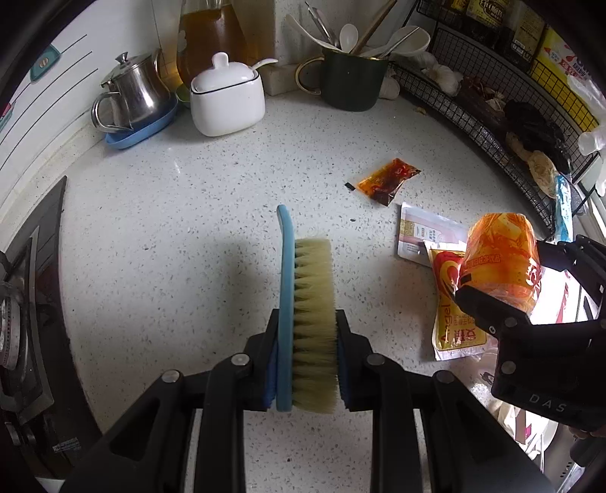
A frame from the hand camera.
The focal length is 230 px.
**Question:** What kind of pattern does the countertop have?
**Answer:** The countertop is pale with small dark speckles scattered across it.

**Question:** Order the spot at pixel <409, 358> and the spot at pixel <414, 244> by distance to the camera: which is closest?
**Answer:** the spot at pixel <409, 358>

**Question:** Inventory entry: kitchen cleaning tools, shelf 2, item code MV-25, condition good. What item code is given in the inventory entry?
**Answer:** The item code given is MV-25.

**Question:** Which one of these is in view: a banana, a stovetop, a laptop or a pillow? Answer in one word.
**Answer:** Stovetop

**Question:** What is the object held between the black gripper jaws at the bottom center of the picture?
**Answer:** A scrub brush

**Question:** Can you tell if the spot at pixel <295, 347> is more than 20 centimeters away from the camera? (yes/no)
**Answer:** no

**Question:** Tell me which of the blue-backed scrub brush at pixel <307, 315> and the spot at pixel <117, 267> sits nearer to the lens.
**Answer:** the blue-backed scrub brush at pixel <307, 315>

**Question:** what is distance between the spot at pixel <407, 359> and the blue-backed scrub brush at pixel <307, 315>
Give it in centimeters.
**Answer:** 10.0 centimeters

